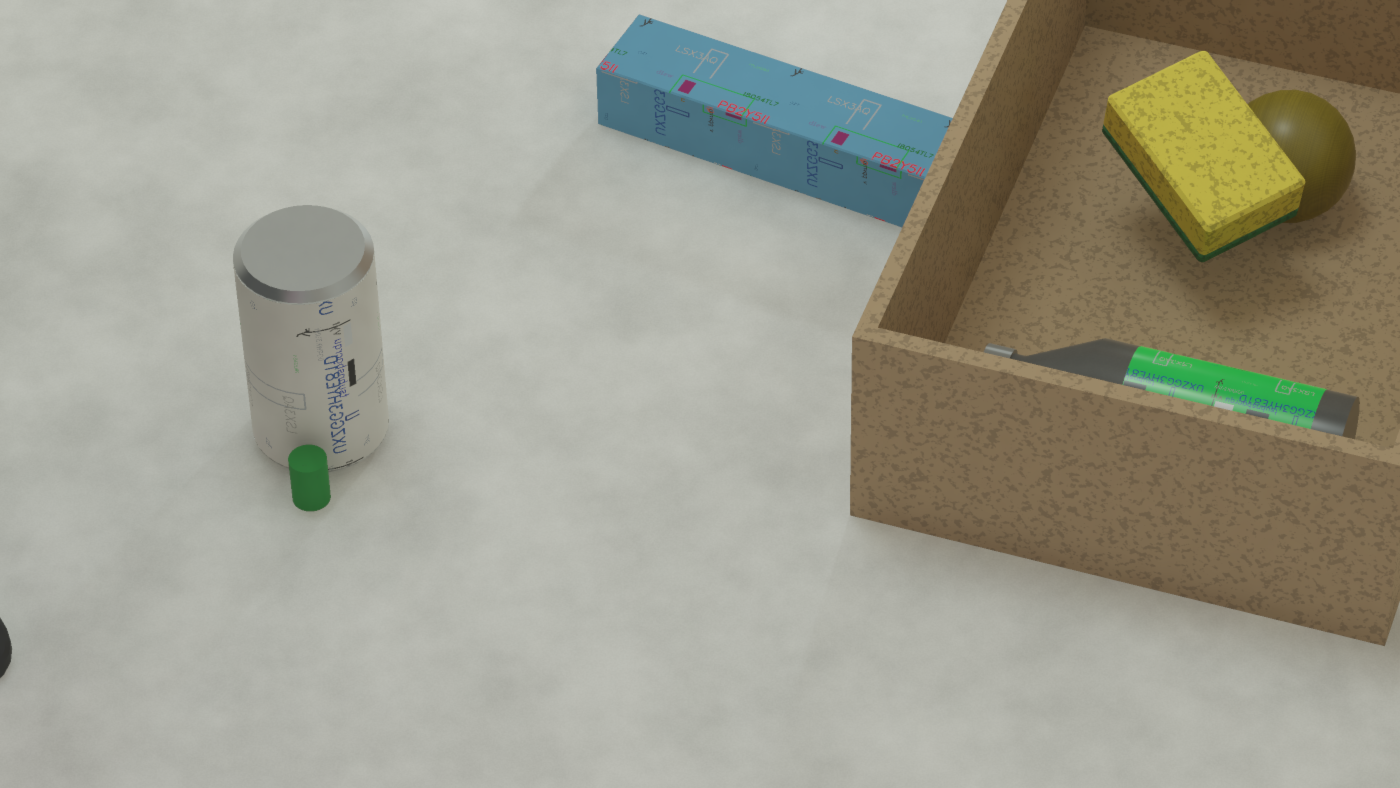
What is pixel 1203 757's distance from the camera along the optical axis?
2163mm

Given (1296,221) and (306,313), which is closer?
(306,313)

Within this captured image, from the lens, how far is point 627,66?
2437 mm

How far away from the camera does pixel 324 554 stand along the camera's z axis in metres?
2.26

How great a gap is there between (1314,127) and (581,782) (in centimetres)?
51.2

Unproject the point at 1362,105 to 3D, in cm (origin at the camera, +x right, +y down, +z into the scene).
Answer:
(34.2, -14.9, 246.3)

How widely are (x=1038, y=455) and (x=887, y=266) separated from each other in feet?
0.37

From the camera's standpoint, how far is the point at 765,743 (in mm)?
2173

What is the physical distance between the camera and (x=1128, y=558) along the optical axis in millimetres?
2226

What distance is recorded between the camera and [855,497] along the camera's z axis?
226.1cm

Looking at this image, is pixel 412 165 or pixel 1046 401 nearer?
pixel 1046 401

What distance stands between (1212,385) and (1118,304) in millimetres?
134

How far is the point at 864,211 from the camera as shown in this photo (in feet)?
7.92

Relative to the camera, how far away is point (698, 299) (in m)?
2.38

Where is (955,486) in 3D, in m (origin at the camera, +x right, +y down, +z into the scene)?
(0.119, 0.043, 2.232)

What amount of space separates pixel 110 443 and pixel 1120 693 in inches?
19.91

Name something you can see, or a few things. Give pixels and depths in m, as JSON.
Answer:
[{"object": "cap", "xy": [309, 478], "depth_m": 2.261}, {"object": "box", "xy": [768, 119], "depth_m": 2.407}]
